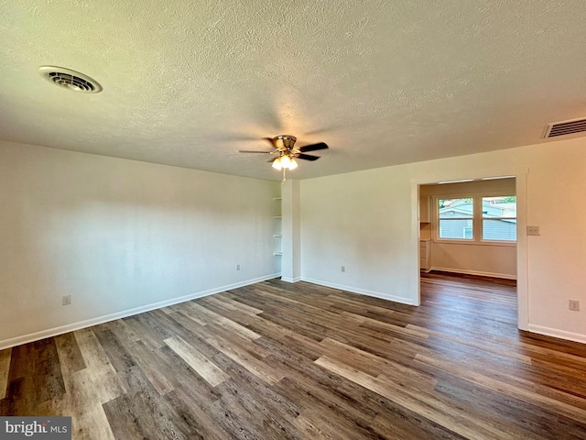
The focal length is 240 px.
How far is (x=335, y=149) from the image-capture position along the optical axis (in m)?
3.18

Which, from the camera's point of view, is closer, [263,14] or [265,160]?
[263,14]

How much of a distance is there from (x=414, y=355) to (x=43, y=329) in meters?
4.46

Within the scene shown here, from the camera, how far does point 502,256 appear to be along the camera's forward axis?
5785 mm

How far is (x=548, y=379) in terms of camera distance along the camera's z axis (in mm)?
2162

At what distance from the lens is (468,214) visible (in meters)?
6.34

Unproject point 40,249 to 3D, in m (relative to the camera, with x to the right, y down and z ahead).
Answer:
(-3.17, 0.37, 3.03)

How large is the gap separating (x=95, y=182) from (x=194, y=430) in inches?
134

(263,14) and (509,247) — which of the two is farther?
(509,247)

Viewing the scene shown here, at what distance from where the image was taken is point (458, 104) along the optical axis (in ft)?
6.37

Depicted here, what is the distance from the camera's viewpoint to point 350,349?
8.92ft

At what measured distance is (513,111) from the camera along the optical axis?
80.5 inches

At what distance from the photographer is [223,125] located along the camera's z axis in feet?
7.60

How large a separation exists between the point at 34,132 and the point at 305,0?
10.3ft

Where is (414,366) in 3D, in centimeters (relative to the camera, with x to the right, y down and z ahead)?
(119, 144, 238)

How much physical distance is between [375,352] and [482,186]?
5.56 metres

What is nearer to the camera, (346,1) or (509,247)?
(346,1)

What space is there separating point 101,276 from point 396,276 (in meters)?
4.65

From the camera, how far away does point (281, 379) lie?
7.25 ft

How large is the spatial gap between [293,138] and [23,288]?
12.2ft

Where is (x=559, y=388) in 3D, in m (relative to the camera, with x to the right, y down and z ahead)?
(2.26, 1.42, 2.04)

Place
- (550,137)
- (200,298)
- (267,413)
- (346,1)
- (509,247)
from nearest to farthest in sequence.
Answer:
(346,1)
(267,413)
(550,137)
(200,298)
(509,247)

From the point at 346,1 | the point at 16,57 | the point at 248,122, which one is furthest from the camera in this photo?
the point at 248,122
